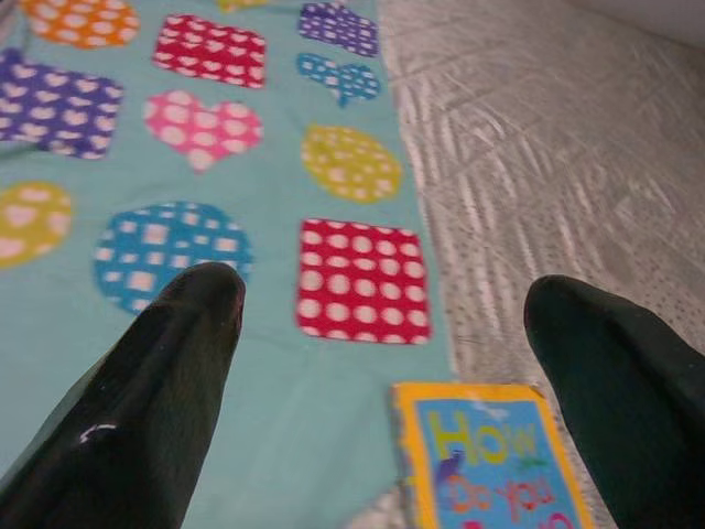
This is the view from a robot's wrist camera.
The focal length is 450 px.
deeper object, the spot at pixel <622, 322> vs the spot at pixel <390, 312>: The spot at pixel <390, 312>
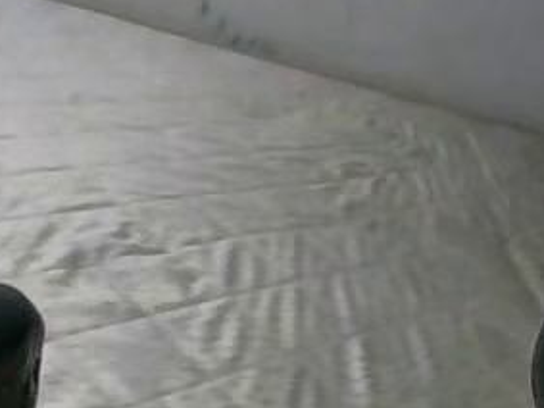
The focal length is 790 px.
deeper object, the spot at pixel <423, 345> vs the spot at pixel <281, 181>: The spot at pixel <281, 181>
